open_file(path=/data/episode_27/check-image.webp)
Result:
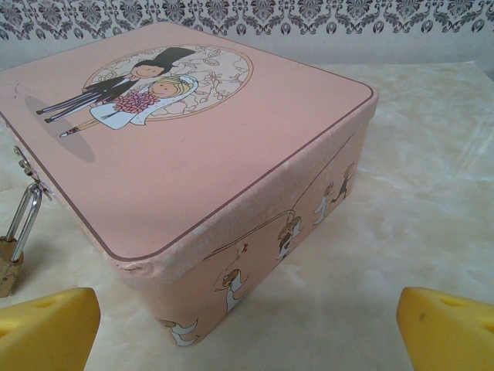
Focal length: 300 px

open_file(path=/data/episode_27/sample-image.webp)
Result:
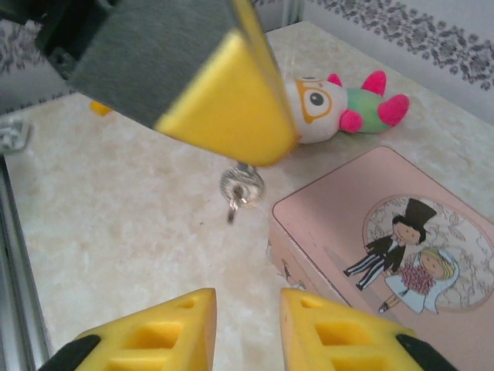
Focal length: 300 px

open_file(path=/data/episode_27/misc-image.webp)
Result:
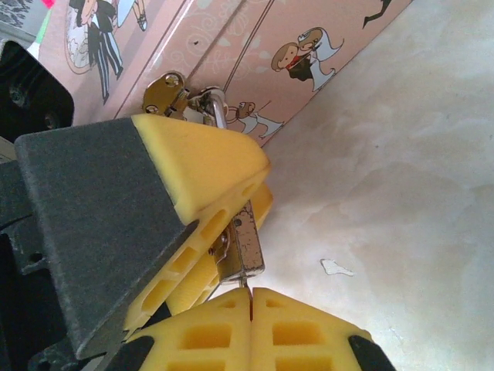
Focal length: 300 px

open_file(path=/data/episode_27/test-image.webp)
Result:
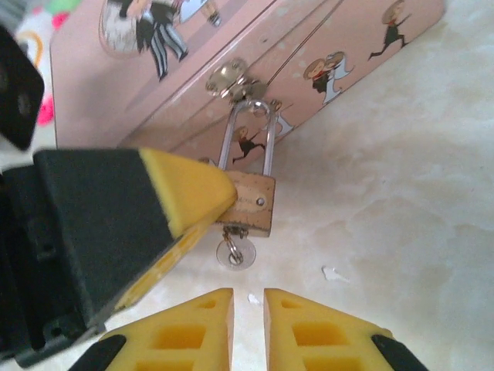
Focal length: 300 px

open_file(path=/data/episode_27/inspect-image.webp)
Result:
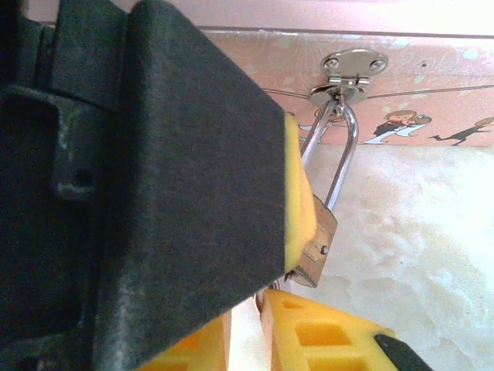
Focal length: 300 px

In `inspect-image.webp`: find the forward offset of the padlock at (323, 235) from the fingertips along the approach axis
0.8in
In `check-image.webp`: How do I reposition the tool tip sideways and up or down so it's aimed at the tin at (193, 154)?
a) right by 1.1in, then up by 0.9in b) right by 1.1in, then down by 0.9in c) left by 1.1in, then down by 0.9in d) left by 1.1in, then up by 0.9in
d
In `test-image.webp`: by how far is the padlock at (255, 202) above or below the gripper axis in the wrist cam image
up by 0.4in
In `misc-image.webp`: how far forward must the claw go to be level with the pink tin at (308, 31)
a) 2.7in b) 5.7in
a
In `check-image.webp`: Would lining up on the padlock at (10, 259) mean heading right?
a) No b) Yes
a
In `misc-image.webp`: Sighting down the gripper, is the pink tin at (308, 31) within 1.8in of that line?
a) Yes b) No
b
